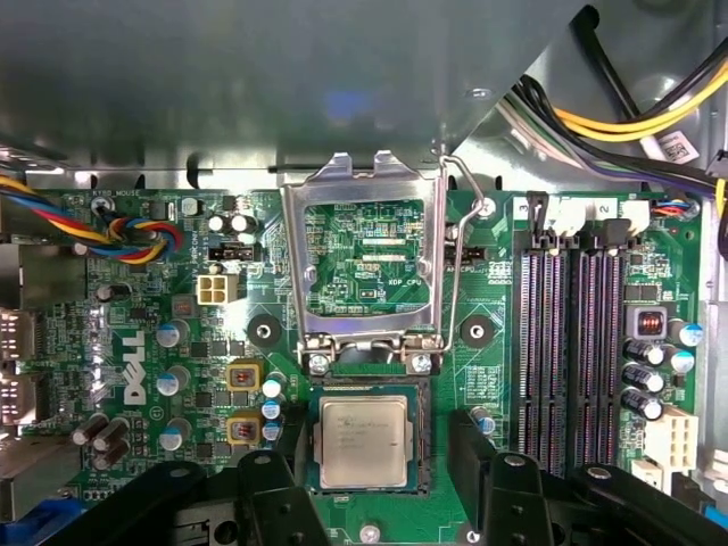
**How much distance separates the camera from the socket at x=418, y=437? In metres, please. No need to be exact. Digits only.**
0.16

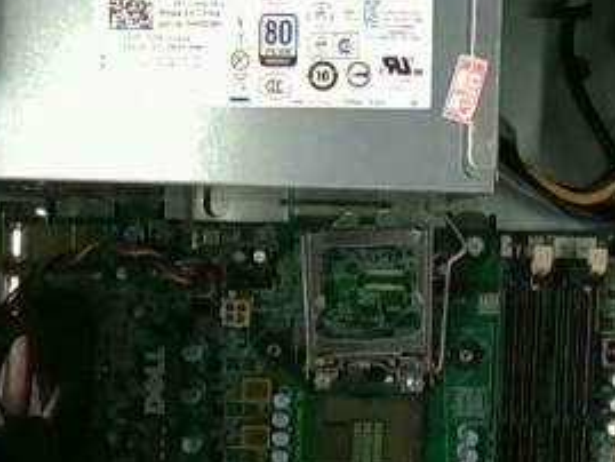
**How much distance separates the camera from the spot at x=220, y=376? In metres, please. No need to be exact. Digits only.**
0.36

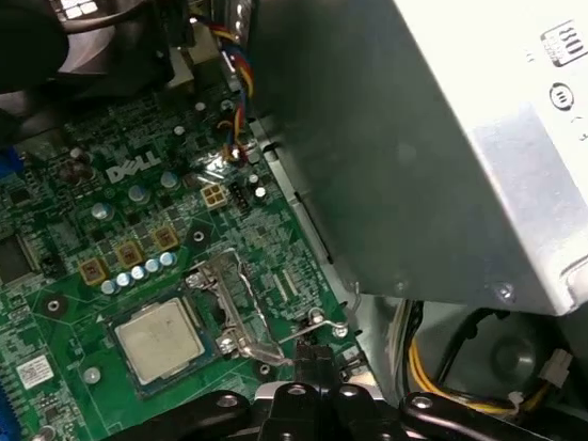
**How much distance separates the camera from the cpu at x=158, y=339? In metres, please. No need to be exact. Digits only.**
0.20

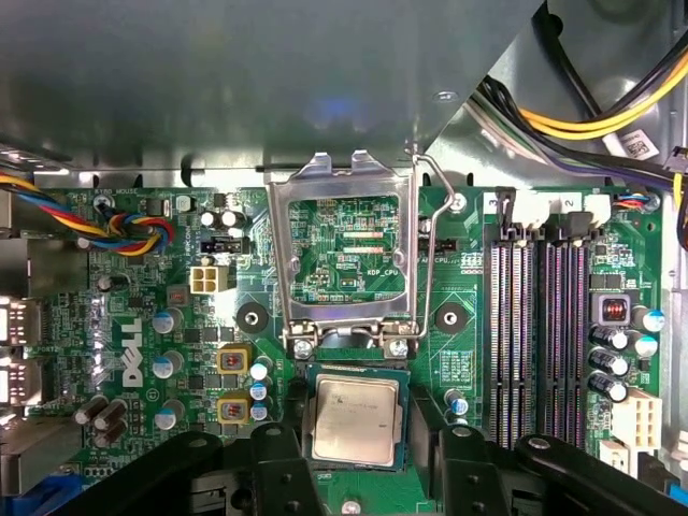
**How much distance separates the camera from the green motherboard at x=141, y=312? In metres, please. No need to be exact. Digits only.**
0.16

